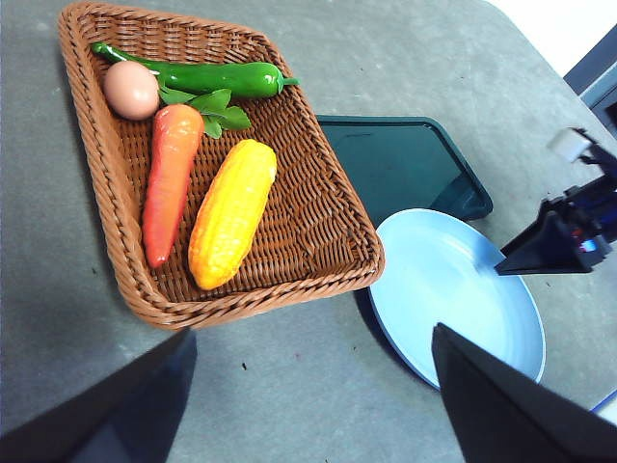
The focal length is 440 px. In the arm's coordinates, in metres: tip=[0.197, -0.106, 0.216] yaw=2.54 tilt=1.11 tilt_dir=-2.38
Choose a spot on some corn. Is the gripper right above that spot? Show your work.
Corn: at (231, 213)
Where the gripper would land: below the image
Gap right in the image ≈ -0.012 m
Gap up in the image ≈ 0.162 m
Image right, in the arm's axes = (cos(yaw), sin(yaw)) = (cos(2.54), sin(2.54)) = (-0.824, 0.566)
Image up, in the arm's axes = (-sin(yaw), cos(yaw)) = (-0.566, -0.824)
Move = gap right * image right + gap up * image up = -0.012 * (-0.824, 0.566) + 0.162 * (-0.566, -0.824) = (-0.082, -0.140) m
Target = tip + move = (0.197, -0.106) + (-0.082, -0.140) = (0.115, -0.246) m
Distance to move = sqrt((-0.082)^2 + (-0.140)^2) = 0.162 m
Lined up (within 0.02 m)? 0.162 >= 0.02, so no
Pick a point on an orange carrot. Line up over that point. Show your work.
Orange carrot: at (173, 178)
Where the gripper would land: below the image
Gap right in the image ≈ -0.058 m
Gap up in the image ≈ 0.189 m
Image right, in the arm's axes = (cos(yaw), sin(yaw)) = (cos(2.54), sin(2.54)) = (-0.824, 0.566)
Image up, in the arm's axes = (-sin(yaw), cos(yaw)) = (-0.566, -0.824)
Move = gap right * image right + gap up * image up = -0.058 * (-0.824, 0.566) + 0.189 * (-0.566, -0.824) = (-0.059, -0.189) m
Target = tip + move = (0.197, -0.106) + (-0.059, -0.189) = (0.138, -0.295) m
Distance to move = sqrt((-0.059)^2 + (-0.189)^2) = 0.198 m
Lined up before moving (within 0.02 m)? 0.198 >= 0.02, so no
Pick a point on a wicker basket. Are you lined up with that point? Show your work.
Wicker basket: at (254, 298)
Where the gripper would land: below the image
Gap right in the image ≈ 0.010 m
Gap up in the image ≈ 0.092 m
Image right, in the arm's axes = (cos(yaw), sin(yaw)) = (cos(2.54), sin(2.54)) = (-0.824, 0.566)
Image up, in the arm's axes = (-sin(yaw), cos(yaw)) = (-0.566, -0.824)
Move = gap right * image right + gap up * image up = 0.010 * (-0.824, 0.566) + 0.092 * (-0.566, -0.824) = (-0.060, -0.070) m
Target = tip + move = (0.197, -0.106) + (-0.060, -0.070) = (0.137, -0.176) m
Distance to move = sqrt((-0.060)^2 + (-0.070)^2) = 0.092 m
Lined up (within 0.02 m)? 0.092 >= 0.02, so no
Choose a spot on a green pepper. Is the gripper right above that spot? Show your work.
Green pepper: at (207, 77)
Where the gripper would land: below the image
Gap right in the image ≈ -0.054 m
Gap up in the image ≈ 0.311 m
Image right, in the arm's axes = (cos(yaw), sin(yaw)) = (cos(2.54), sin(2.54)) = (-0.824, 0.566)
Image up, in the arm's axes = (-sin(yaw), cos(yaw)) = (-0.566, -0.824)
Move = gap right * image right + gap up * image up = -0.054 * (-0.824, 0.566) + 0.311 * (-0.566, -0.824) = (-0.132, -0.287) m
Target = tip + move = (0.197, -0.106) + (-0.132, -0.287) = (0.065, -0.393) m
Distance to move = sqrt((-0.132)^2 + (-0.287)^2) = 0.316 m
Lined up (within 0.02 m)? 0.316 >= 0.02, so no
